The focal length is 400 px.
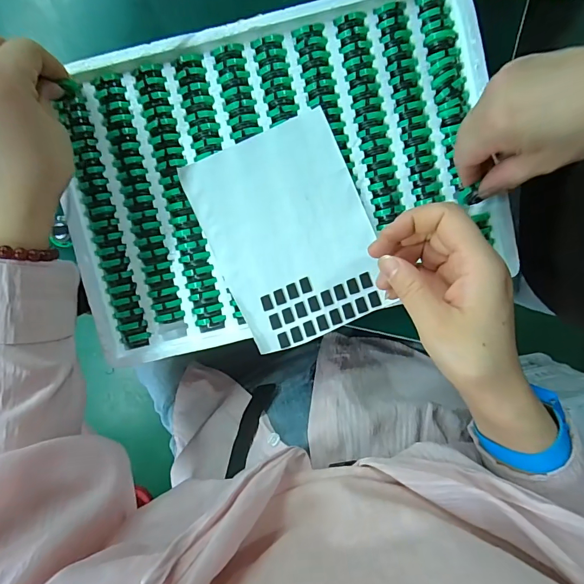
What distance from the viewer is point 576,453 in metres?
0.267

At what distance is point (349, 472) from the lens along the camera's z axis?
28.3 centimetres

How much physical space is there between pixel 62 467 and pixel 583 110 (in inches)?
15.68

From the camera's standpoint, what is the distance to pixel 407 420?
1.101 ft

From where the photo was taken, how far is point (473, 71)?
32.3 cm

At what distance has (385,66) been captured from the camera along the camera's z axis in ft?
1.076

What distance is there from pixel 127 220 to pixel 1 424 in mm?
175

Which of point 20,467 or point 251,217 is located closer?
point 20,467

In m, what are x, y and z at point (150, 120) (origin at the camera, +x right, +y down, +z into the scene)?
(-0.118, -0.143, 0.334)

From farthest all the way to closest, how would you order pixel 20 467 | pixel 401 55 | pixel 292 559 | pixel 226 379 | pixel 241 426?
pixel 226 379, pixel 241 426, pixel 401 55, pixel 20 467, pixel 292 559

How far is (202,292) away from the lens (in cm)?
34.8

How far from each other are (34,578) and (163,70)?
0.364 m

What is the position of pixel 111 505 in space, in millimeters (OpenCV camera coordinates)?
(-140, 166, 313)

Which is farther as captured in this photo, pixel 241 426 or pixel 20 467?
pixel 241 426

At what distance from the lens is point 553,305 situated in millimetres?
644

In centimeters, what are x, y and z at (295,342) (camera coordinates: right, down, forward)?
(0.3, 4.3, 33.9)

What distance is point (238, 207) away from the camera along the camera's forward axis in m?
0.333

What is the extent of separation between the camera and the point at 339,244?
1.107 ft

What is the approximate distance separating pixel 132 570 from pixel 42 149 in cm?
25.7

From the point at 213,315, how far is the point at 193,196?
102 millimetres

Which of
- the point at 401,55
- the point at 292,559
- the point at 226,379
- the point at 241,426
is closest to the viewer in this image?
the point at 292,559

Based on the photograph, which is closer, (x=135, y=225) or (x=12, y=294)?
(x=12, y=294)

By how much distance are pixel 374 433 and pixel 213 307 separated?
6.70 inches
